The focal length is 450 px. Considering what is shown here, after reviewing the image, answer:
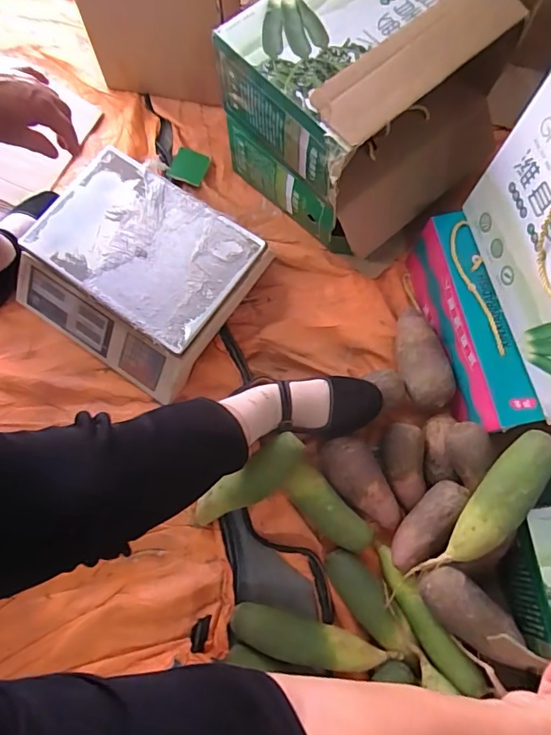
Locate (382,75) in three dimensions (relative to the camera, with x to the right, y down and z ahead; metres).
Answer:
(0.141, -0.383, 0.597)

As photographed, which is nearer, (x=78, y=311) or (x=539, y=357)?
(x=539, y=357)

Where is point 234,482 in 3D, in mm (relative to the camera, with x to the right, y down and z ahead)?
(-59, 167, 657)

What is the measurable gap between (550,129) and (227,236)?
453mm

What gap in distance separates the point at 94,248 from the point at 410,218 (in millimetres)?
542

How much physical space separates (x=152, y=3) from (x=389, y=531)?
93.8 centimetres

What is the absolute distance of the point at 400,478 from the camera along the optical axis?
27.11 inches

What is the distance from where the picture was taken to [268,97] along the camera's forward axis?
2.079 ft

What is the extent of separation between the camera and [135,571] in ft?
2.31

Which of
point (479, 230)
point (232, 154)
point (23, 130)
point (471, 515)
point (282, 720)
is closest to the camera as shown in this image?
point (282, 720)

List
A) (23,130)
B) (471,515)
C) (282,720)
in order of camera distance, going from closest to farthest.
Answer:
(282,720) → (23,130) → (471,515)

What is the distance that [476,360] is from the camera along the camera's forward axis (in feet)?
2.17

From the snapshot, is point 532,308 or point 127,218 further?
point 127,218

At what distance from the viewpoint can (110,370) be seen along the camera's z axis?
781 mm

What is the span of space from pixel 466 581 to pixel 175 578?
0.42 m

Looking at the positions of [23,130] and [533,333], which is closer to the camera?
[23,130]

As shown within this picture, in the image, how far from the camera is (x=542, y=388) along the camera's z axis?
61.2 centimetres

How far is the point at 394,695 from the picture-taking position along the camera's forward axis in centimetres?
31.3

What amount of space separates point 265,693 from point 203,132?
94.0 cm

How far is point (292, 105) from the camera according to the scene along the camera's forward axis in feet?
1.97

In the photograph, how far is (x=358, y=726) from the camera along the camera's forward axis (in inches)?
11.01

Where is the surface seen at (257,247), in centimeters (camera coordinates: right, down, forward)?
(-2.9, -19.1, 72.7)

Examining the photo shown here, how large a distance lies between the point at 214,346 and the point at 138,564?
0.37 meters
